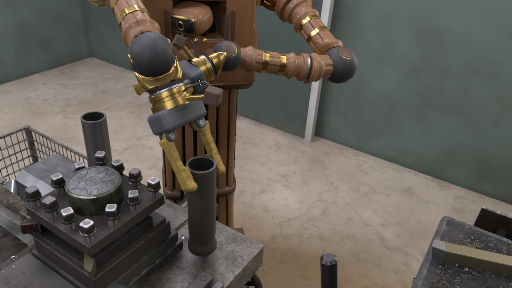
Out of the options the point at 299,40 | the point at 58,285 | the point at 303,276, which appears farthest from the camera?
the point at 299,40

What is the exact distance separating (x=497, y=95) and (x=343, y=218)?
43.46 inches

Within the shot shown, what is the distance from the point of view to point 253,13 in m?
1.17

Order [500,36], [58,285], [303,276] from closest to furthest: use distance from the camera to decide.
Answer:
[58,285]
[303,276]
[500,36]

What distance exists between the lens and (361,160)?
2915 millimetres

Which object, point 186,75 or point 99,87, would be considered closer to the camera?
point 186,75

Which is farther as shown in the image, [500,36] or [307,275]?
[500,36]

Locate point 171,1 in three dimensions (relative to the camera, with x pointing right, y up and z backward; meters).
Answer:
(-0.221, 0.372, -1.107)

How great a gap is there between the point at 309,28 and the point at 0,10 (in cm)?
327.0

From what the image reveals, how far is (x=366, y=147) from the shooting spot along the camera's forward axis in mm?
2974

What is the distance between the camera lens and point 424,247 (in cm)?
222.1

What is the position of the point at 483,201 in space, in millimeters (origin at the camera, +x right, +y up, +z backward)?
(1391, -352, -2594)

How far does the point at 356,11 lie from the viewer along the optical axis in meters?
2.62

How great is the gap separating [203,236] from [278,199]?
5.801 ft

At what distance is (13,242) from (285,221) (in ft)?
5.22

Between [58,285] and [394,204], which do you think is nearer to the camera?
[58,285]

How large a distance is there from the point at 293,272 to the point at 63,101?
242.0cm

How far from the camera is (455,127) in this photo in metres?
2.58

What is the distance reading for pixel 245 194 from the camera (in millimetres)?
2518

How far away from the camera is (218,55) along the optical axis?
37.97 inches

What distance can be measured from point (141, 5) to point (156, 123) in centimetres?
21.5

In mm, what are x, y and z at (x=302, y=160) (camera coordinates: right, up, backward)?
(315, -112, -2872)

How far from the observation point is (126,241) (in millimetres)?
674
